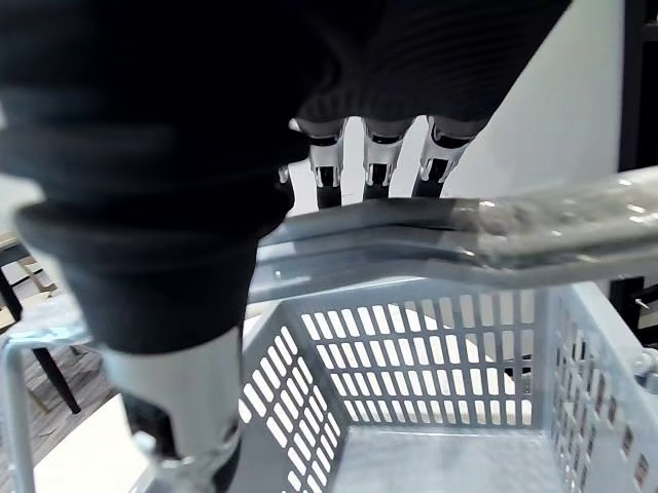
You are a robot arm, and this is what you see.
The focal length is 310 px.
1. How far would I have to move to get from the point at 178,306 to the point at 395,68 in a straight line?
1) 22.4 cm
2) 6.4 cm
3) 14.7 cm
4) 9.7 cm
2
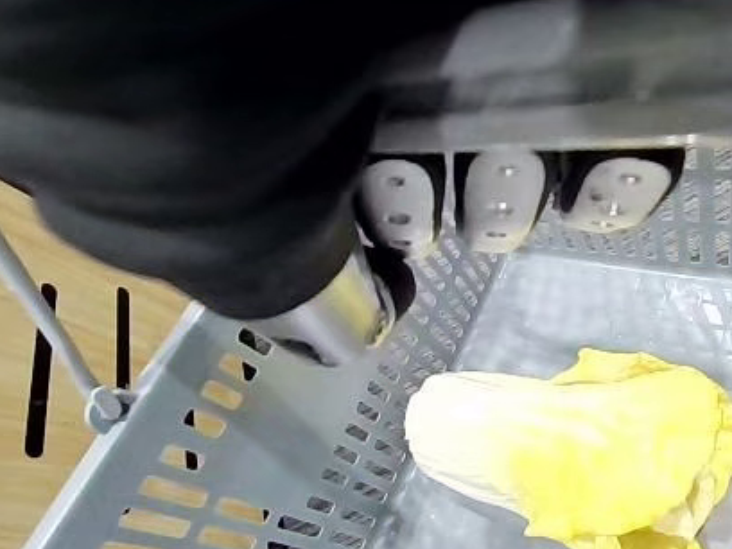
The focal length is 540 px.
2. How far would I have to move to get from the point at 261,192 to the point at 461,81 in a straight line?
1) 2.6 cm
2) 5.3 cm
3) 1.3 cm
1
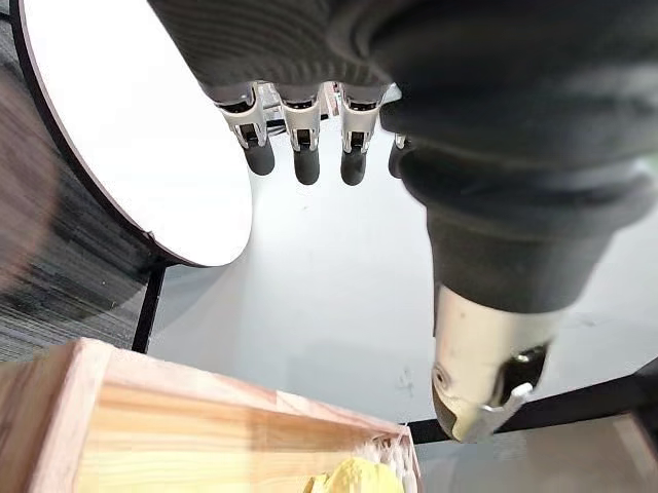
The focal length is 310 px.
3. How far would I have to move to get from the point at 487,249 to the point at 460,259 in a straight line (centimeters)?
0.8 cm
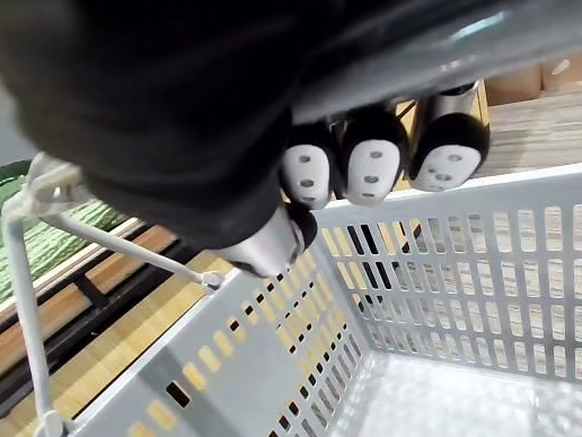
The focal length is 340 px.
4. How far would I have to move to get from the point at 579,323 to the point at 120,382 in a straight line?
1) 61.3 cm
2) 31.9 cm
2
